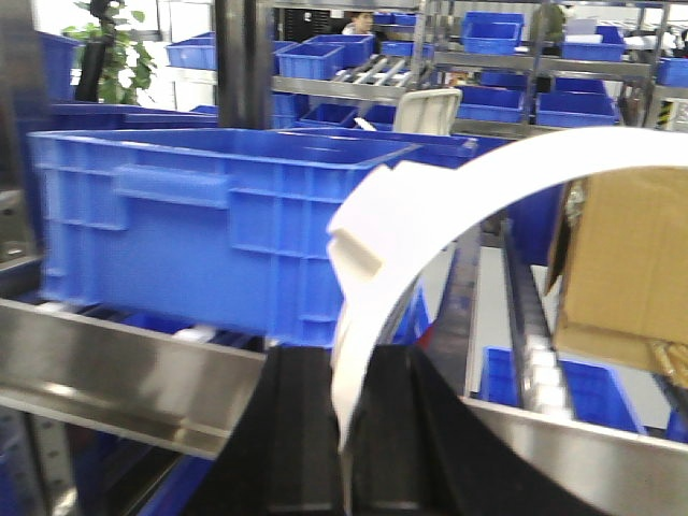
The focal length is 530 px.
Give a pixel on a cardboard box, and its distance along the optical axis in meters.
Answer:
(625, 269), 0.473 meters

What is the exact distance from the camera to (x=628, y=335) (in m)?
0.49

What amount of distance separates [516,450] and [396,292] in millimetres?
335

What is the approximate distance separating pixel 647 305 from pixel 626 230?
2.78 inches

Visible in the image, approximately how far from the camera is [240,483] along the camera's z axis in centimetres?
7.3

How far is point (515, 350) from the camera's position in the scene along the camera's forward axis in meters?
0.56

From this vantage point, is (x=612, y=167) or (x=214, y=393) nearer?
(x=612, y=167)

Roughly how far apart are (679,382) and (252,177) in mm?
393

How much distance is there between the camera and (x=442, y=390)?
9.3cm

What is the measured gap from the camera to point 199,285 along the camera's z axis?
1.622 feet

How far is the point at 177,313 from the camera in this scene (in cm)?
50.5

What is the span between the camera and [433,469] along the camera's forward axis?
78mm

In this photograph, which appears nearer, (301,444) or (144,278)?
(301,444)

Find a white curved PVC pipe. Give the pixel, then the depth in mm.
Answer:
[431, 205], 111 mm

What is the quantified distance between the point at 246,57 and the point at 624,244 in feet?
2.33

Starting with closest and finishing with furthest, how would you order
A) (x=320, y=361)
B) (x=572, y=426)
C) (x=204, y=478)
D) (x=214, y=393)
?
(x=204, y=478) → (x=320, y=361) → (x=572, y=426) → (x=214, y=393)

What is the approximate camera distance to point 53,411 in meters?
0.49

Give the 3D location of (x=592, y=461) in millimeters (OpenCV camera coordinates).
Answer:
(173, 151, 367)

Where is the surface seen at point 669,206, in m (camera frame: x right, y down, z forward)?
(0.269, -0.029, 0.439)
